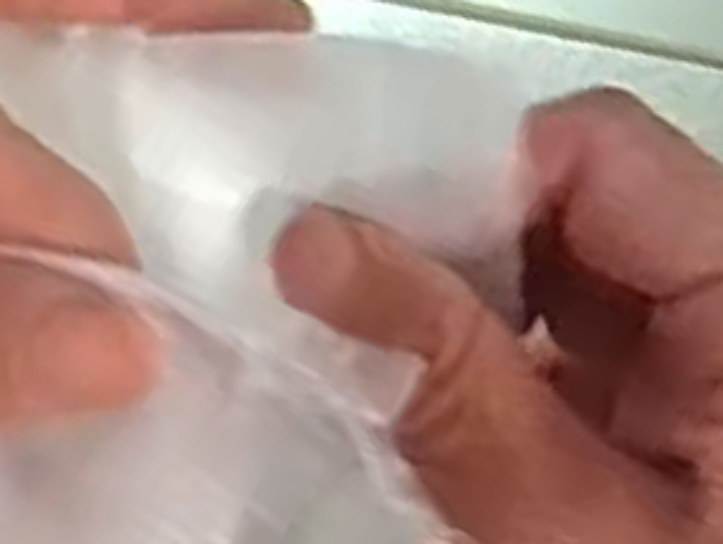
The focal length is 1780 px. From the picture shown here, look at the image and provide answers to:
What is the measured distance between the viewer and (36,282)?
0.645 ft

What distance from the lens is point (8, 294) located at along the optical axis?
196 millimetres

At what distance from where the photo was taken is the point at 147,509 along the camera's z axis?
223 millimetres

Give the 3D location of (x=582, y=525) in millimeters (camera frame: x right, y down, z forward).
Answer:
(26, 29, 212)

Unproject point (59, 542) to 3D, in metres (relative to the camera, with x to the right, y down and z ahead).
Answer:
(-0.039, 0.035, 0.228)

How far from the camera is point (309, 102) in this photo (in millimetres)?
224

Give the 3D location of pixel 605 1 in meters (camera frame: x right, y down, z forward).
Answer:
(0.052, -0.058, 0.382)

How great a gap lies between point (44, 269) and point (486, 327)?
60mm

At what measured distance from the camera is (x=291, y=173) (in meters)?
0.231

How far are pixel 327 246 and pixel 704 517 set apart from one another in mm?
58

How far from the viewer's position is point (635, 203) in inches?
8.60

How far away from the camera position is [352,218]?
0.234m

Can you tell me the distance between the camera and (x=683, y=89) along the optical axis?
37.0cm

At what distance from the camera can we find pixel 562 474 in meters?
0.216

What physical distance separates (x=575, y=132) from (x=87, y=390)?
0.225ft
